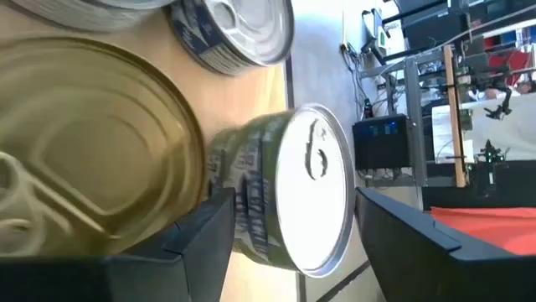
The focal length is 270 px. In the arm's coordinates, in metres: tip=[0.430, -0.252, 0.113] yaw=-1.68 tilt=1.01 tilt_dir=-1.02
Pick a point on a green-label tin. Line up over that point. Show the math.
Green-label tin: at (289, 201)
Spot straight below the gripper: (282, 198)
Error right in the image ≈ 0.005 m
Error up in the image ≈ -0.001 m
Image right, in the arm's axes = (cos(yaw), sin(yaw)) = (cos(-1.68), sin(-1.68)) = (-0.109, -0.994)
Image up, in the arm's axes = (-sin(yaw), cos(yaw)) = (0.994, -0.109)
Move = error right × image right + error up × image up = 0.005 × (-0.109, -0.994) + (-0.001) × (0.994, -0.109) = (-0.002, -0.005) m
Goal = tip + move = (0.430, -0.252) + (-0.002, -0.005) = (0.428, -0.257) m
Distance to move = √((-0.002)² + (-0.005)²) = 0.005 m
Already lined up (within 0.02 m)? 0.005 < 0.02, so yes
